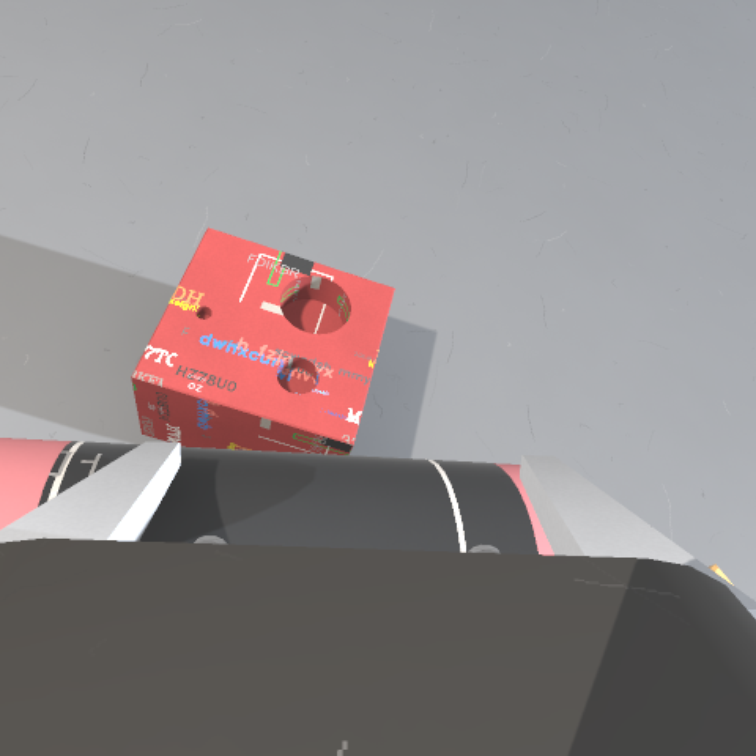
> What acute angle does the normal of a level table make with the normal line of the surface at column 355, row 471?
40 degrees.
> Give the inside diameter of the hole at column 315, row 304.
2.3 cm.
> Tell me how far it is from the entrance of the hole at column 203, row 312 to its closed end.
0.4 cm.
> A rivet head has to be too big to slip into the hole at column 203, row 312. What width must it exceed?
0.5 cm.
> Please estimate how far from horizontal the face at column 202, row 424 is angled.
90 degrees.
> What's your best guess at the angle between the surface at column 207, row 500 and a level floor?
17 degrees.
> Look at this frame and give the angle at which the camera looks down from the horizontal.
57 degrees.
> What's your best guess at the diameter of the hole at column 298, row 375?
1.3 cm.
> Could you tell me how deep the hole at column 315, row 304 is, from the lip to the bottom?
1.3 cm.
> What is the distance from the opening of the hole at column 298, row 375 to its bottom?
0.6 cm.
